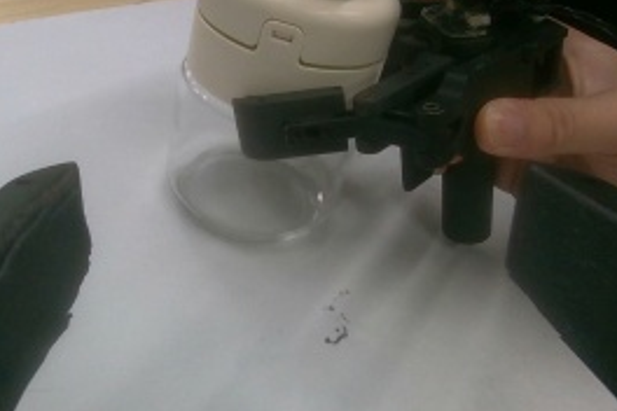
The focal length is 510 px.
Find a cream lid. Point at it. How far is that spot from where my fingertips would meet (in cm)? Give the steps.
Where the fingertips would meet: pixel (291, 188), depth ~ 11.4 cm
Cream lid: pixel (290, 3), depth ~ 16.8 cm
Forward = object depth - fingertip depth = 16.8 - 11.4 = 5.4 cm
Right of the fingertips ~ 0.5 cm
Down from the fingertips ~ -5.8 cm
Straight-line distance = sqrt(forward**2 + right**2 + down**2) = sqrt(5.4**2 + 0.5**2 + (-5.8)**2) = 7.9 cm
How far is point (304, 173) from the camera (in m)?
0.209
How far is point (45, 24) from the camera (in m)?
0.368
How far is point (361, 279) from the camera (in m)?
0.231
